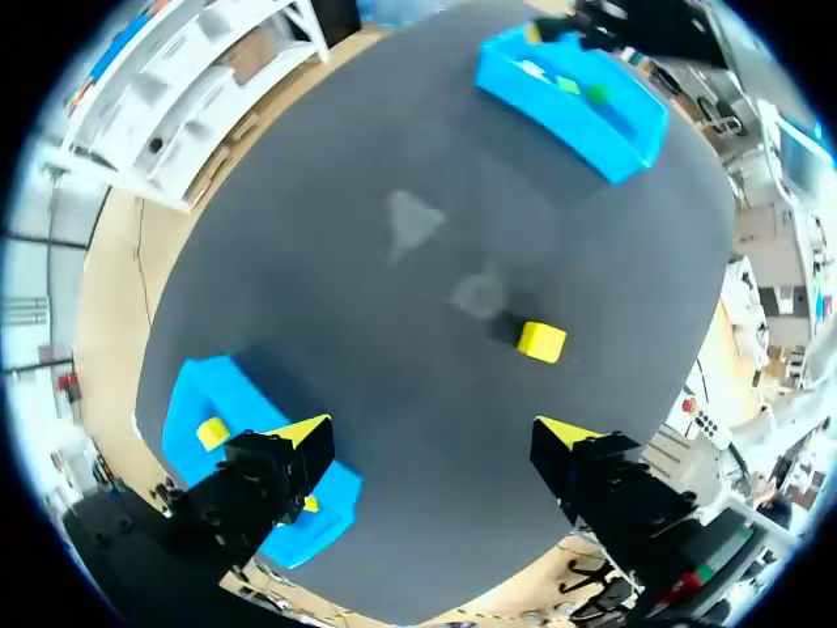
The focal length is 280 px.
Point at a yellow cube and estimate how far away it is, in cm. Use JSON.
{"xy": [542, 340], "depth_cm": 23.4}
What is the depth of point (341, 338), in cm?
26.4
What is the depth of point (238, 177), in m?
0.26
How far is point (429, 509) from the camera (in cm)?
27.0
